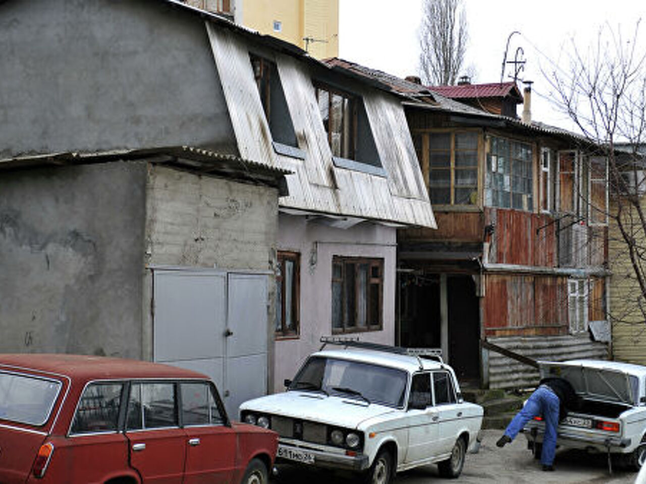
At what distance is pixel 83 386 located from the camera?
775 centimetres

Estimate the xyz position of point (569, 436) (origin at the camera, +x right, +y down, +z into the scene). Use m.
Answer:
(3.78, 2.99, 14.53)

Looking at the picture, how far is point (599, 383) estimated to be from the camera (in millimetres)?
15508

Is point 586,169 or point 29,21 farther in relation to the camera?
point 586,169

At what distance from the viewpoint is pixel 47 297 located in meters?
12.2

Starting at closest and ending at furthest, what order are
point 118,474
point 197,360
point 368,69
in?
1. point 118,474
2. point 197,360
3. point 368,69

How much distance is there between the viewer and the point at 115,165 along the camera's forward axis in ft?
38.8

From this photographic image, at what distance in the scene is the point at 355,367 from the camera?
12.3m

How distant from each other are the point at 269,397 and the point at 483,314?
10.0 meters

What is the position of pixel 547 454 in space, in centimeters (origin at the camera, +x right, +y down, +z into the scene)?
(343, 324, 1445)

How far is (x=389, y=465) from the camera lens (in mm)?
11414

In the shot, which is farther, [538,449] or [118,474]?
[538,449]

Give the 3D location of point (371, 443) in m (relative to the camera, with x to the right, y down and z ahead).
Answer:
(0.56, 2.31, 10.86)

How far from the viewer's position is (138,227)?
11.6 m

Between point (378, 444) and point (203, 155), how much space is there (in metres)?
4.13

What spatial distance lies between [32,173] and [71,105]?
2.28m

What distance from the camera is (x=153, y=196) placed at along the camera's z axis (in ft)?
38.3

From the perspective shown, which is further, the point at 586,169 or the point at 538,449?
the point at 586,169

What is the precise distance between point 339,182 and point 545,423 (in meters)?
5.27

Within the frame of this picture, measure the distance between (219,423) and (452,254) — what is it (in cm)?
1199

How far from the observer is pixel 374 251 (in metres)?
18.4

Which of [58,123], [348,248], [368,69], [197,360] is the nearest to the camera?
[197,360]

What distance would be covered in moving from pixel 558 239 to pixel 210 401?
15.7 m
